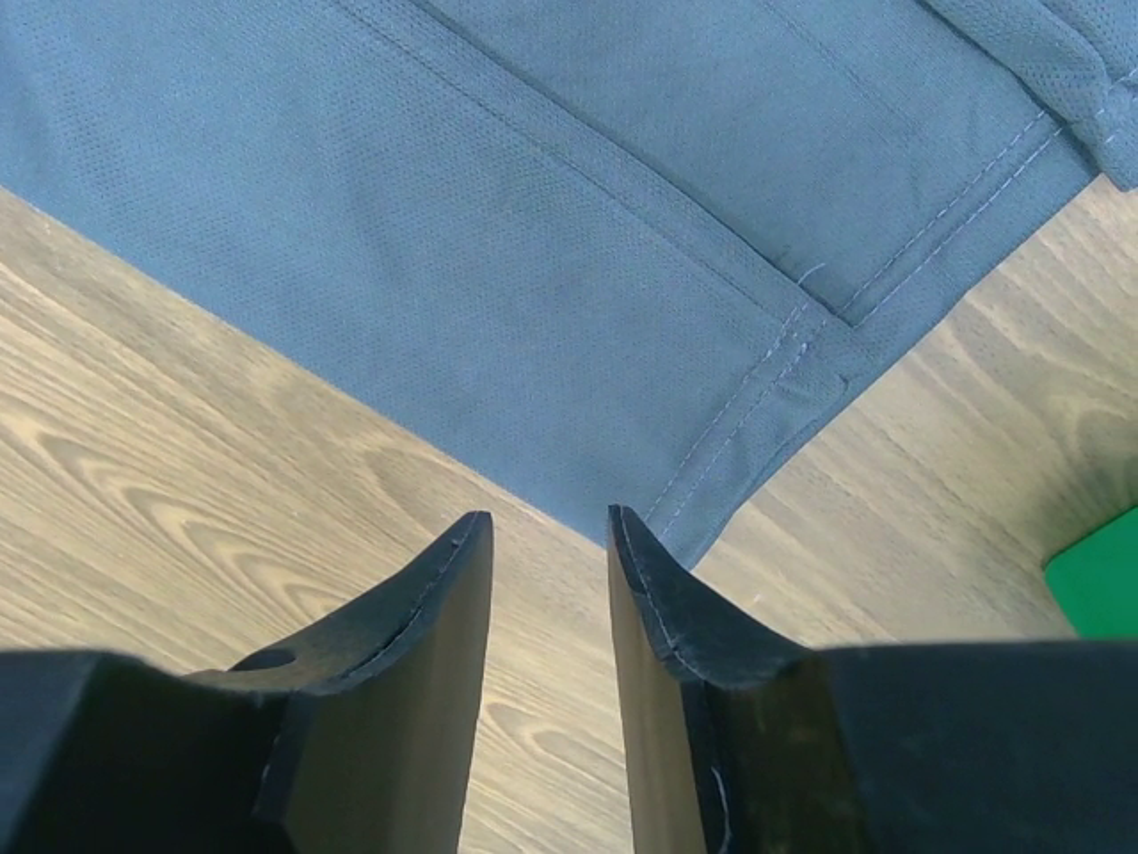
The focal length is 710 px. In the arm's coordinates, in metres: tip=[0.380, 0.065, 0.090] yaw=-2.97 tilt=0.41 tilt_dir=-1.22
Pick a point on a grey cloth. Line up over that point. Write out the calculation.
Grey cloth: pixel (610, 241)
Spot straight below the gripper: (570, 407)
Gap right in the picture ~ 0.011 m
Gap up in the picture ~ 0.048 m
Picture right, in the arm's axes = (cos(yaw), sin(yaw)) = (cos(-2.97), sin(-2.97)) = (-0.985, -0.171)
Picture up, in the arm's axes = (-sin(yaw), cos(yaw)) = (0.171, -0.985)
Move = gap right * picture right + gap up * picture up = 0.011 * (-0.985, -0.171) + 0.048 * (0.171, -0.985) = (-0.003, -0.049) m
New position = tip + move = (0.380, 0.065) + (-0.003, -0.049) = (0.377, 0.016) m
Length of the move = sqrt((-0.003)**2 + (-0.049)**2) = 0.049 m
Lined up before the move (within 0.02 m)? 0.049 >= 0.02, so no
